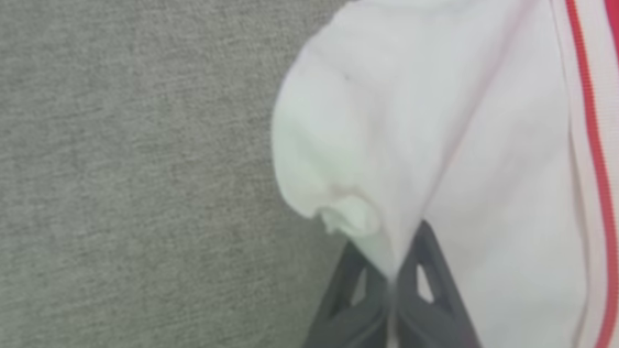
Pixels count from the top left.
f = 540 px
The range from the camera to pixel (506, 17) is 140 millimeters.
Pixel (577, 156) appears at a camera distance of 141 millimeters.
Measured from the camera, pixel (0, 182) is 153 millimeters away.
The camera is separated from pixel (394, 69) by 115 millimeters.
